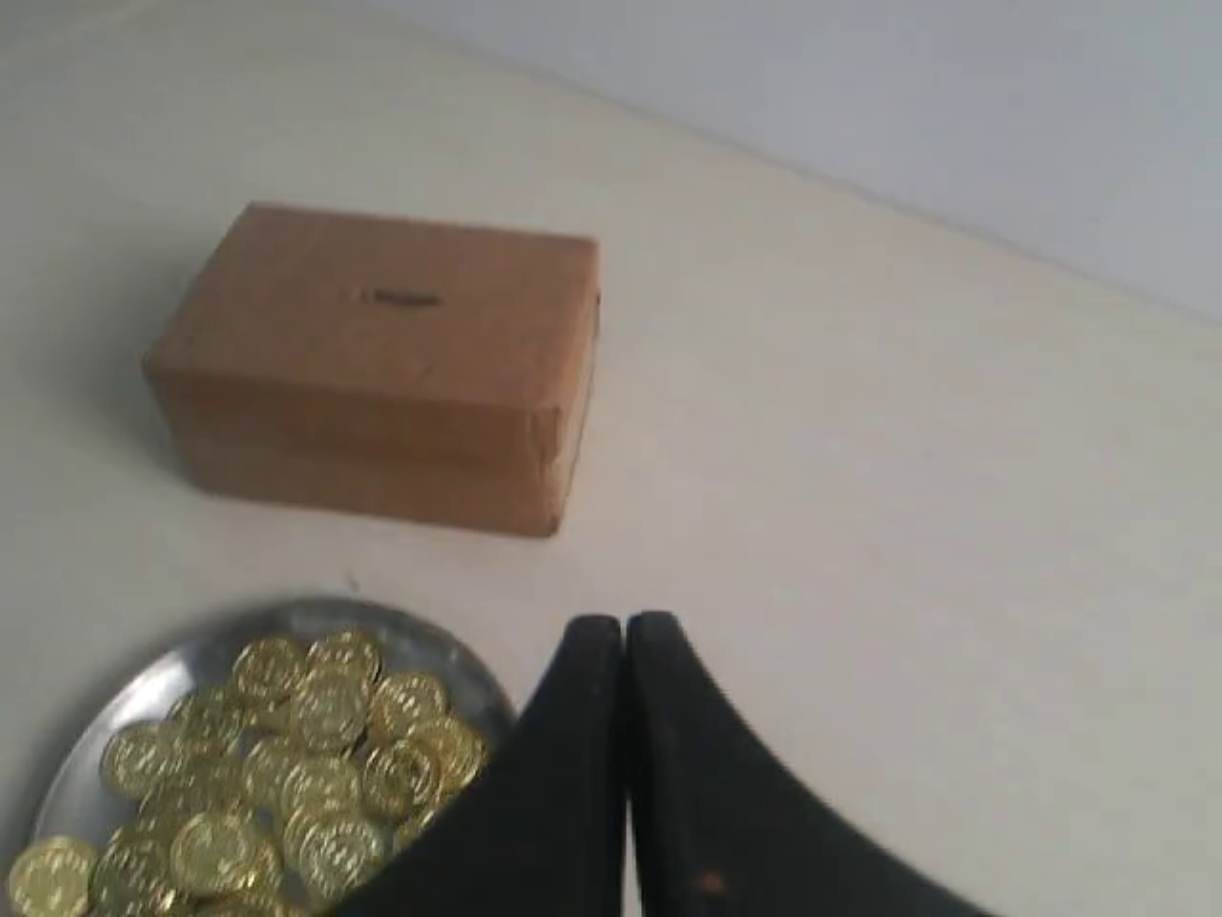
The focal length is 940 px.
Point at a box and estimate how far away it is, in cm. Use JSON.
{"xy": [350, 362], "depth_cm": 43.3}
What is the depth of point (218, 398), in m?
0.44
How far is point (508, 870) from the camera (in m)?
0.07
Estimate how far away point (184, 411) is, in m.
0.45
